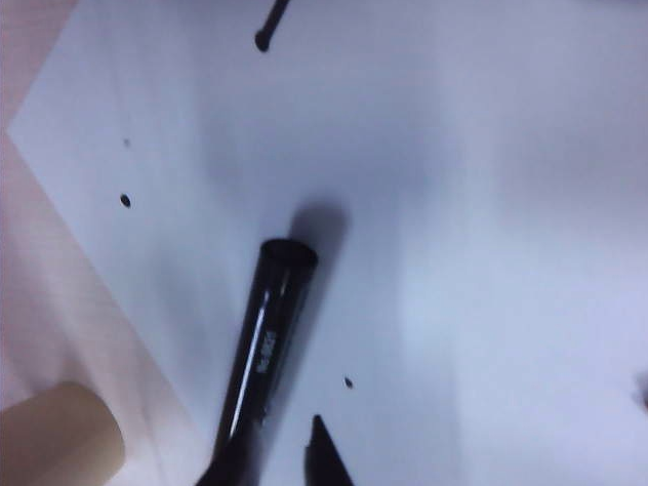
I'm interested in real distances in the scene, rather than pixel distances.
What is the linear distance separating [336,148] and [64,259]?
14.8 centimetres

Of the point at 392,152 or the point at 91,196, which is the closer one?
the point at 392,152

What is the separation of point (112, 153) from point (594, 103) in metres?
0.160

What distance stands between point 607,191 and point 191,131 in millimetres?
125

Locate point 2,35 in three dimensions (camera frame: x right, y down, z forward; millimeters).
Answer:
(-131, -84, 190)

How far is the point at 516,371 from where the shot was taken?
13.0cm

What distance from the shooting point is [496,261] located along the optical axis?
124mm

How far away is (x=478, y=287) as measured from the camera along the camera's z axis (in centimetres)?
12.9

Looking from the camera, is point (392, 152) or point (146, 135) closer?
point (392, 152)

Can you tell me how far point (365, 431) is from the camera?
161 mm

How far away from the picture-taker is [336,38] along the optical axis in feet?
0.417

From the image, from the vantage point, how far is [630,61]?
9.9 cm

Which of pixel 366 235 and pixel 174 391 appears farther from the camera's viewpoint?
pixel 174 391

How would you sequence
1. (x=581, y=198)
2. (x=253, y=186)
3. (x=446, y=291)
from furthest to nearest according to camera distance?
(x=253, y=186) > (x=446, y=291) > (x=581, y=198)

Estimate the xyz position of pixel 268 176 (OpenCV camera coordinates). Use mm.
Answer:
(-18, -21, 150)

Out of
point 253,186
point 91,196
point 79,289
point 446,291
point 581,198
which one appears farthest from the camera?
point 79,289

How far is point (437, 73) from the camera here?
118mm

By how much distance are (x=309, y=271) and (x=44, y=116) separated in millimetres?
134

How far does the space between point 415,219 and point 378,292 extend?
0.027 m

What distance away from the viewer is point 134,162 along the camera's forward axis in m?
0.176

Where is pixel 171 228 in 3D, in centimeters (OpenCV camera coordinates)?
(-5.7, -0.6, 17.7)

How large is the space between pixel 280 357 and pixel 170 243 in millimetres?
64

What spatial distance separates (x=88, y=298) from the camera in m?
0.213
